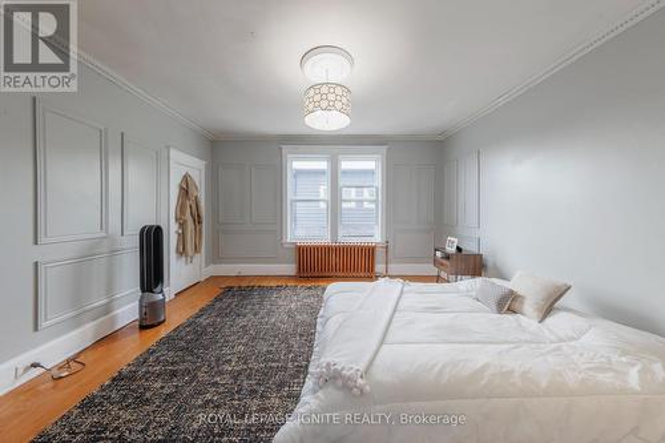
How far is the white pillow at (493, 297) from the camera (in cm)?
207.5
